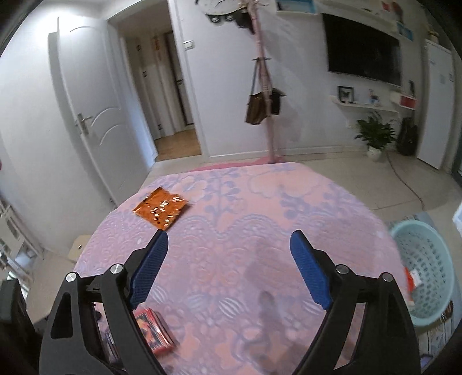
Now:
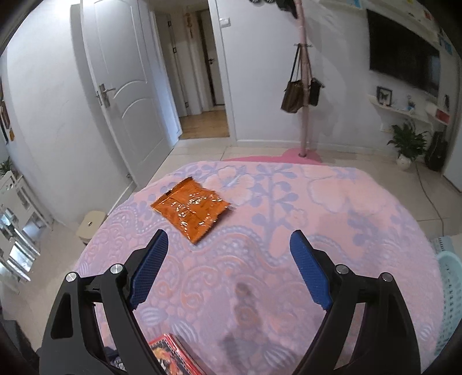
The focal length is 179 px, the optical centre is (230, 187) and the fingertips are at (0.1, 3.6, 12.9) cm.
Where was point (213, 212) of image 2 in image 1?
[177, 208]
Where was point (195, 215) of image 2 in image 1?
[165, 212]
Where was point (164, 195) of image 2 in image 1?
[142, 202]
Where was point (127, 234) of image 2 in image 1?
[115, 234]
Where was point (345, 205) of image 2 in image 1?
[279, 191]
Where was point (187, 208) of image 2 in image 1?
[159, 208]
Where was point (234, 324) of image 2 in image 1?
[194, 282]
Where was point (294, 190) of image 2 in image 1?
[238, 186]
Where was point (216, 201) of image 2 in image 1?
[179, 201]
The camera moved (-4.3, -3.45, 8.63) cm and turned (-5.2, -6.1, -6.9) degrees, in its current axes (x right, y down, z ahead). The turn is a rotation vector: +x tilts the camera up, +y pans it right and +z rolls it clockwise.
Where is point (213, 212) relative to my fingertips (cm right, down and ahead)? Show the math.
Same point in image 1: (177, 208)
Lens distortion: small
With the camera's turn undone = (177, 208) rotated by (5.2, 6.1, 6.9) degrees = (196, 186)
Parallax in y = 186 - 212 = -26 px
Pixels from centre = 186 - 187 = -1 px
Depth = (focal length * move down - pixels from centre * move ahead) / parallax = (179 * (-3.45) - (-1) * 8.63) / (-26) = (-617.55 - (-8.63)) / (-26) = -608.92 / (-26) = 23.4 cm
Right of the camera = (x - centre x) * depth / focal length = (213 - 230) * 23.4 / 179 = -2.2 cm
Down from the camera = (y - centre y) * depth / focal length = (212 - 187) * 23.4 / 179 = 3.3 cm
From the fingertips = (right, down, depth) - fingertips = (-2.2, 3.3, 23.4) - (0.1, 3.6, 12.9) = (-2.3, -0.3, 10.5) cm
Would the fingertips close on that exact spot? no
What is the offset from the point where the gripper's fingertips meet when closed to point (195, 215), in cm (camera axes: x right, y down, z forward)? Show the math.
Same point in image 1: (165, 212)
Lens distortion: small
With the camera's turn undone = (165, 212) rotated by (5.2, 6.1, 6.9) degrees = (185, 189)
Parallax in y = 189 - 215 = -26 px
Pixels from centre = 189 - 187 = 2 px
Depth = (focal length * move down - pixels from centre * move ahead) / parallax = (179 * (-3.45) - 2 * 8.63) / (-26) = (-617.55 - 17.26) / (-26) = -634.81 / (-26) = 24.4 cm
Right of the camera = (x - centre x) * depth / focal length = (195 - 230) * 24.4 / 179 = -4.8 cm
Down from the camera = (y - centre y) * depth / focal length = (215 - 187) * 24.4 / 179 = 3.8 cm
From the fingertips = (right, down, depth) - fingertips = (-4.8, 3.8, 24.4) - (0.1, 3.6, 12.9) = (-4.9, 0.2, 11.5) cm
Would the fingertips close on that exact spot? no
